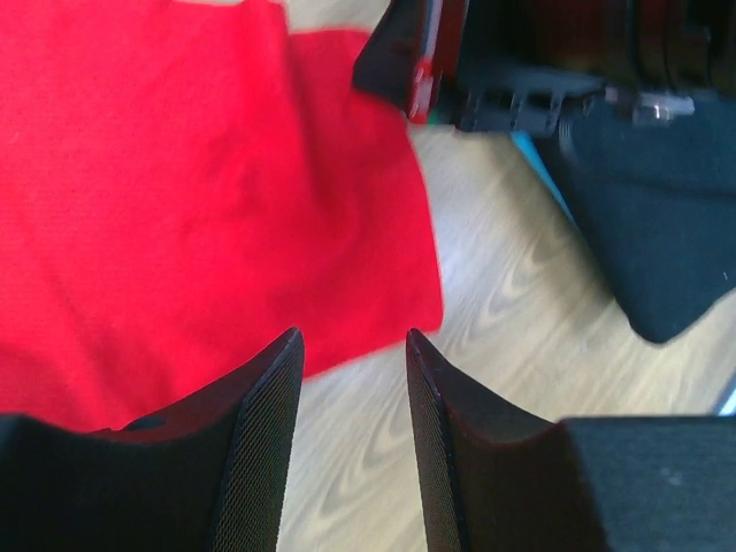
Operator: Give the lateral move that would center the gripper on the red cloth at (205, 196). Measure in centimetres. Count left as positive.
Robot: 6.6
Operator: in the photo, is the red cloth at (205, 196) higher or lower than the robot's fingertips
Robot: higher
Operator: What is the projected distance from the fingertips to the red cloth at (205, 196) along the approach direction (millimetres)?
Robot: 74
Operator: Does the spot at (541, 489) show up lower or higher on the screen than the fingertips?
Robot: lower
